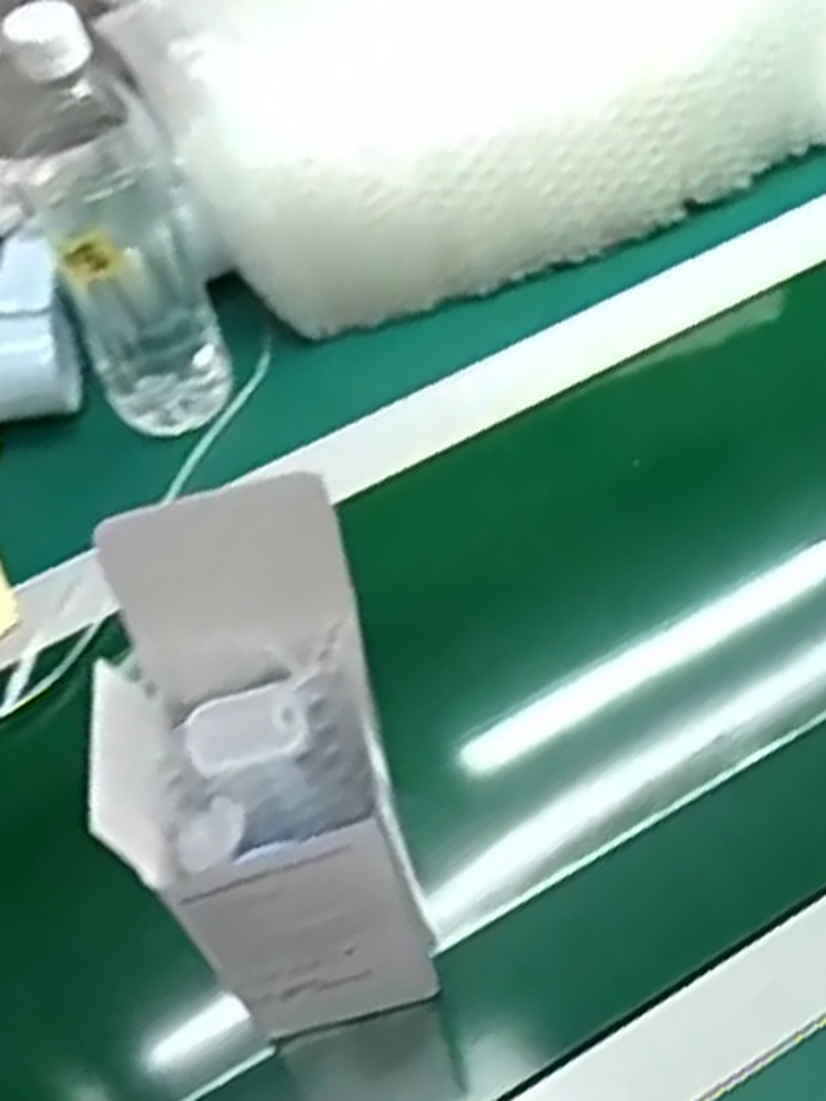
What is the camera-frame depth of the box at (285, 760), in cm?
45.5
